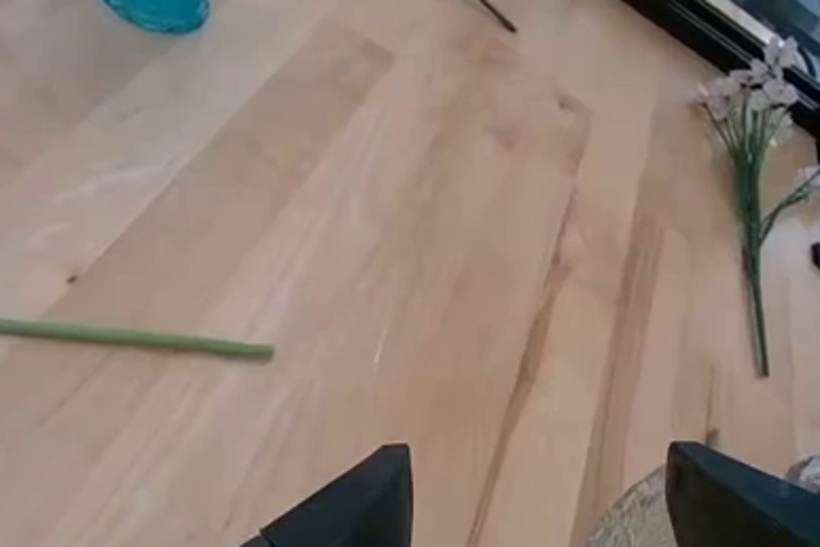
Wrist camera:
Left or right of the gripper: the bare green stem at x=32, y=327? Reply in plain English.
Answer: To bring the tool in line with the bare green stem at x=32, y=327, nudge it left.
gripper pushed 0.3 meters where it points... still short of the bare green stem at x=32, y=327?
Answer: nope
